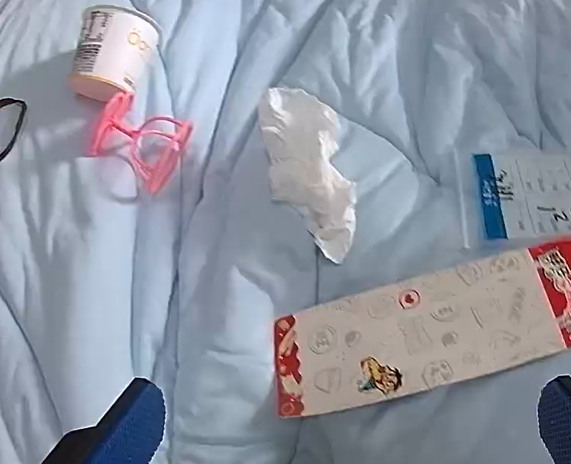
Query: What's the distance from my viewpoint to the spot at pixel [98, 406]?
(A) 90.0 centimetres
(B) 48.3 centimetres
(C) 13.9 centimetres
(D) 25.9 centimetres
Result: (D) 25.9 centimetres
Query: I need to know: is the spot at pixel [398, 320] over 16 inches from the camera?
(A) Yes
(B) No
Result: (B) No
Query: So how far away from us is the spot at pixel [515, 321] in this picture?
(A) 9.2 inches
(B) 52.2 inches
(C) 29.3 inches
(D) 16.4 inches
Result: (A) 9.2 inches
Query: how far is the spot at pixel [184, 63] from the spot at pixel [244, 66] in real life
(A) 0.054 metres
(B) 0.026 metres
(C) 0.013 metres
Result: (A) 0.054 metres
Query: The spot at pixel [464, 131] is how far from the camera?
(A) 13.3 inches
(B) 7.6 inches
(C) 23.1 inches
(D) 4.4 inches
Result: (A) 13.3 inches
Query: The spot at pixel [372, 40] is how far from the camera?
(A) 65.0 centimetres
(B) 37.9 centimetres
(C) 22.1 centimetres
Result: (B) 37.9 centimetres
